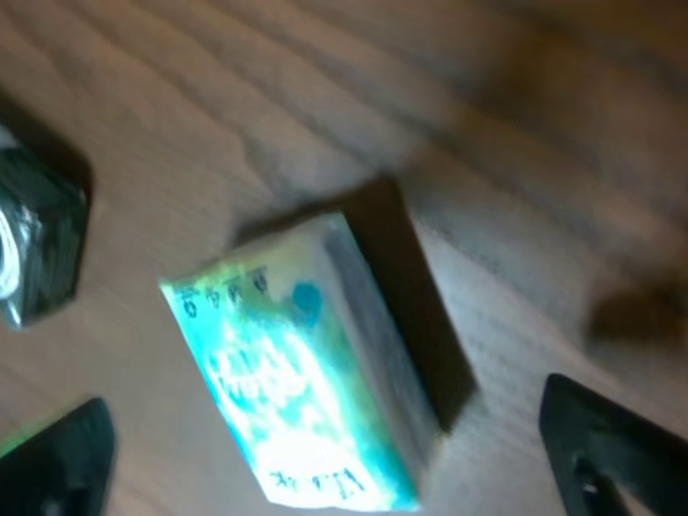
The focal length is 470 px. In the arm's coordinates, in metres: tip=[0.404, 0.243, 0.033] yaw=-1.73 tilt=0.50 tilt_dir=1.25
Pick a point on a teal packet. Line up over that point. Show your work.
Teal packet: at (281, 313)
Going straight down, the gripper lands at: (344, 388)
Gap right in the picture ≈ -0.016 m
Gap up in the picture ≈ 0.017 m
Picture right, in the arm's axes = (cos(yaw), sin(yaw)) = (cos(-1.73), sin(-1.73)) = (-0.159, -0.987)
Picture up, in the arm's axes = (-sin(yaw), cos(yaw)) = (0.987, -0.159)
Move = gap right · picture right + gap up · picture up = -0.016 · (-0.159, -0.987) + 0.017 · (0.987, -0.159) = (0.019, 0.013) m
New position = tip + move = (0.404, 0.243) + (0.019, 0.013) = (0.423, 0.256) m
Distance to move = √(0.019² + 0.013²) = 0.023 m
Lined up already (within 0.02 m)? 0.023 ≥ 0.02, so no
